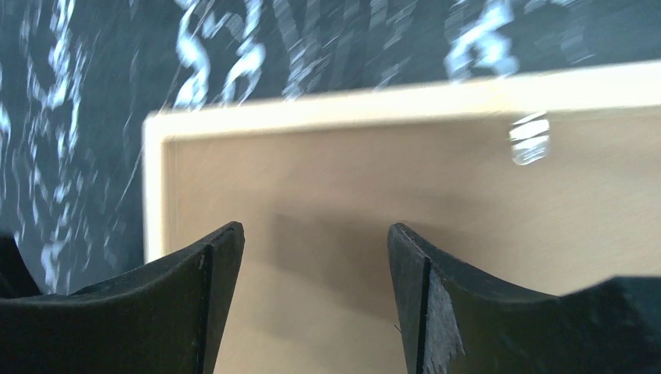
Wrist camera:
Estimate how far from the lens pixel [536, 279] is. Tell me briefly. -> The z-distance from the camera to pixel [536, 279] is 5.4 inches.
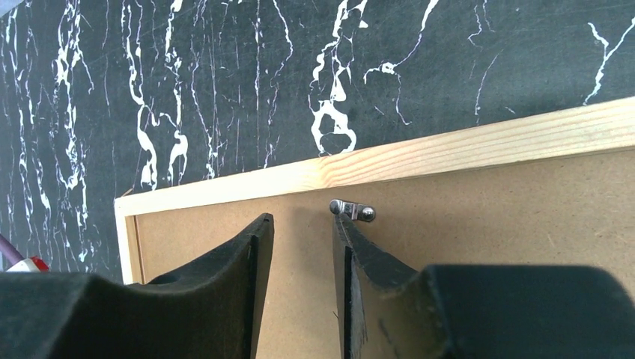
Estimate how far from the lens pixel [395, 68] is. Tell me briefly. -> The z-distance from the camera to pixel [395, 68] is 5.8 inches.
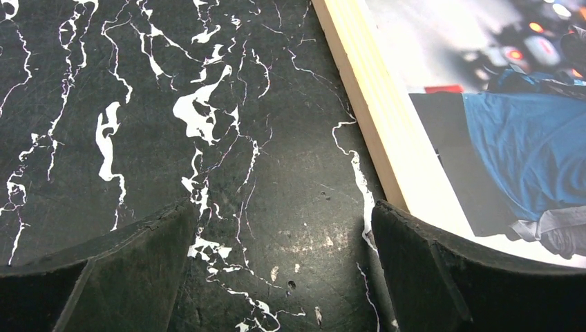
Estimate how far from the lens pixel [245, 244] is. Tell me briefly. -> The z-distance from the camera to pixel [245, 244] is 6.1 inches.
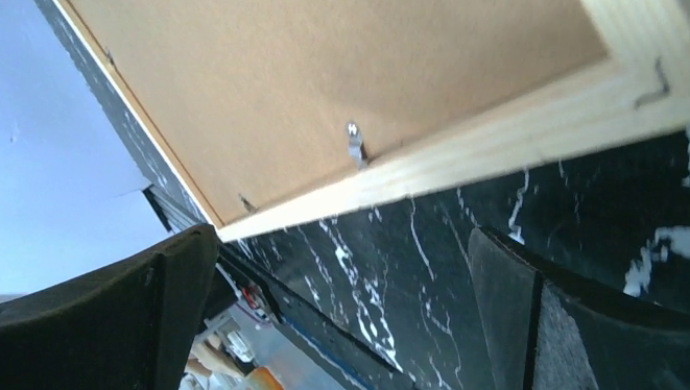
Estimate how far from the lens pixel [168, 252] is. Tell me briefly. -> The z-distance from the camera to pixel [168, 252] is 4.5 inches.
